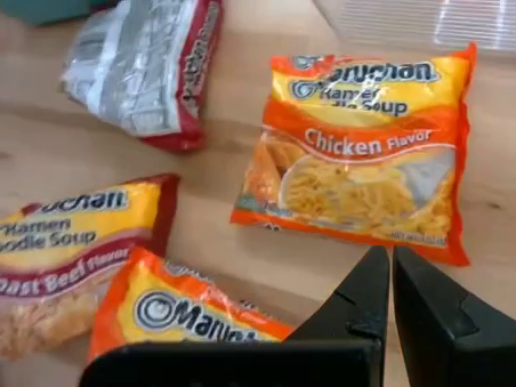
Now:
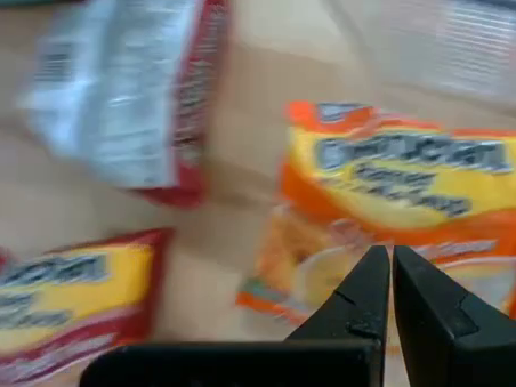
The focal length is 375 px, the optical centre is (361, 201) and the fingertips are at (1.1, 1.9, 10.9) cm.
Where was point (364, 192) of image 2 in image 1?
[328, 107]
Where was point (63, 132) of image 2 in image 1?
[91, 96]
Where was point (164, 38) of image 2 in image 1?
[172, 21]
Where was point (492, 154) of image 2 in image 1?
[423, 69]
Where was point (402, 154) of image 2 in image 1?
[357, 78]
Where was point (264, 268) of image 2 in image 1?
[251, 184]
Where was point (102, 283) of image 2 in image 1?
[121, 211]
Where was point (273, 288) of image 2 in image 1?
[261, 200]
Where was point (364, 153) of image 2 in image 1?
[328, 81]
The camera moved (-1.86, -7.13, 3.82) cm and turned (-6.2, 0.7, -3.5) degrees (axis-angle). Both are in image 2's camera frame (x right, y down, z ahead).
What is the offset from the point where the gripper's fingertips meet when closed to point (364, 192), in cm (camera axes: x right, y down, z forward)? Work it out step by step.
Match in image 1: (328, 107)
Lens distortion: small
Without the rotation = (328, 107) rotated by (6.2, -0.7, 3.5) degrees = (329, 60)
Parallax in y = 60 - 192 = -132 px
Pixels from centre = 60 - 201 = -141 px
Depth = (focal length · move down - pixels from centre · move ahead) / parallax = (375 · (-7.13) - (-141) · 3.82) / (-132) = (-2673.75 - (-538.62)) / (-132) = -2135.13 / (-132) = 16.2 cm
Right of the camera = (x - centre x) · depth / focal length = (364 - 361) · 16.2 / 375 = 0.1 cm
Down from the camera = (y - centre y) · depth / focal length = (192 - 201) · 16.2 / 375 = -0.4 cm
Offset = (right, down, depth) - fingertips = (0.1, -0.4, 16.2) - (1.1, 1.9, 10.9) = (-1.0, -2.3, 5.3) cm
Would the fingertips close on that exact spot? no
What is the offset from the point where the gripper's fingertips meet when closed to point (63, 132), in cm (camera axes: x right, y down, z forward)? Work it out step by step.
Match in image 1: (91, 96)
Lens distortion: small
Without the rotation = (91, 96) rotated by (6.2, -0.7, 3.5) degrees = (81, 32)
Parallax in y = 32 - 132 = -100 px
Pixels from centre = 32 - 201 = -169 px
Depth = (focal length · move down - pixels from centre · move ahead) / parallax = (375 · (-7.13) - (-169) · 3.82) / (-100) = (-2673.75 - (-645.58)) / (-100) = -2028.17 / (-100) = 20.3 cm
Right of the camera ≈ -16.4 cm
Down from the camera ≈ -3.7 cm
Offset = (right, down, depth) - fingertips = (-16.4, -3.7, 20.3) - (1.1, 1.9, 10.9) = (-17.5, -5.6, 9.4) cm
Would the fingertips close on that exact spot? no
